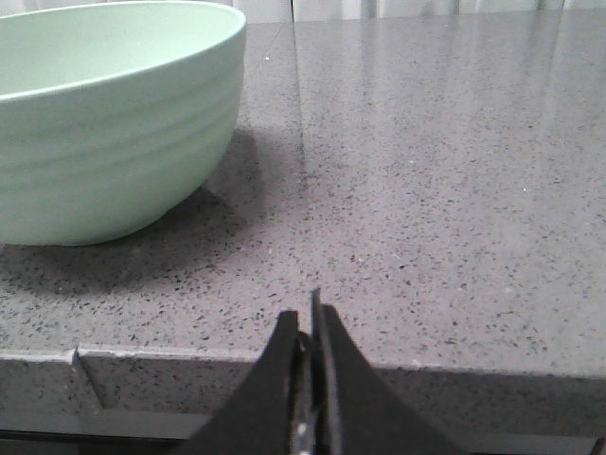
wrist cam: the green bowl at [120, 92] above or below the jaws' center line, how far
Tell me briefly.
Jog 5.3 centimeters up.

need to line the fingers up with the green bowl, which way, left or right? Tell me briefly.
The answer is left.

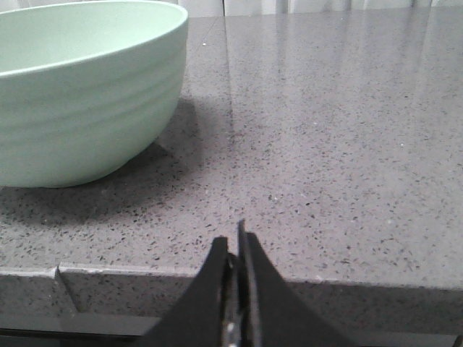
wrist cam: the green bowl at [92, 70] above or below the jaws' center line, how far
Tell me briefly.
Jog 5.4 centimeters up.

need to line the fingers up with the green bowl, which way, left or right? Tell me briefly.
The answer is left.

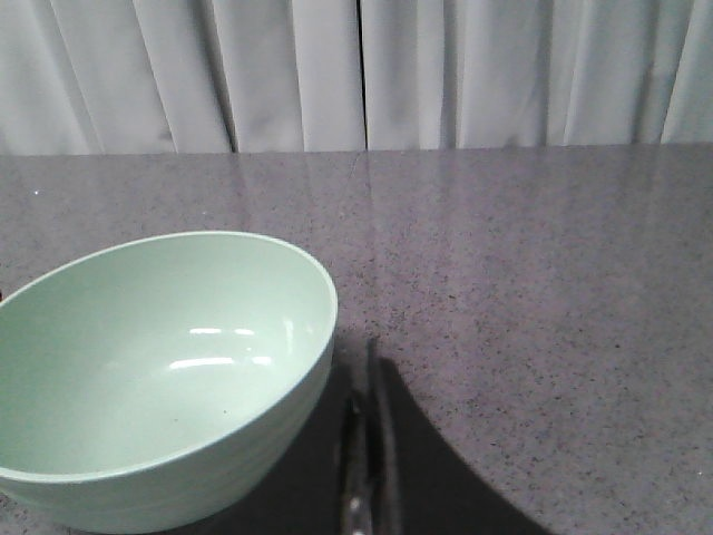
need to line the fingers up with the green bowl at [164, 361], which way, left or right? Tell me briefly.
The answer is left.

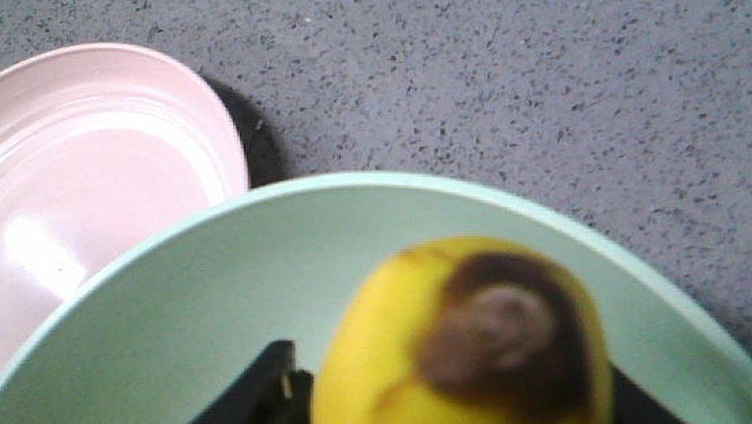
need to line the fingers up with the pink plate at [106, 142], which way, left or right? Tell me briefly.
The answer is left.

